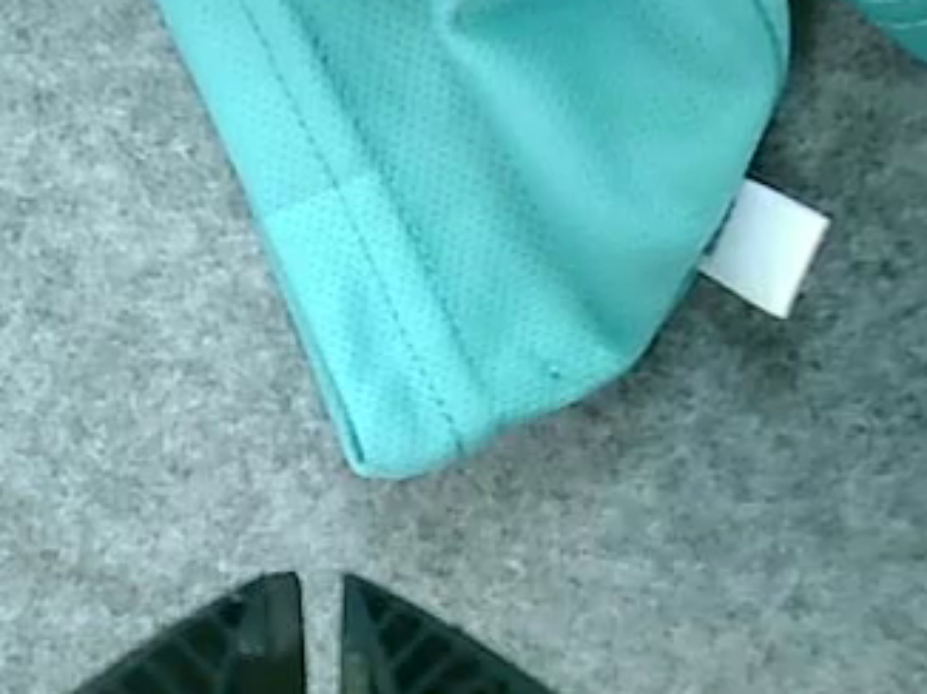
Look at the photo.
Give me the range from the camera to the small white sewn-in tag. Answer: About 16.0 cm from the camera.
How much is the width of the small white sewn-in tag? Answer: Approximately 1.1 cm.
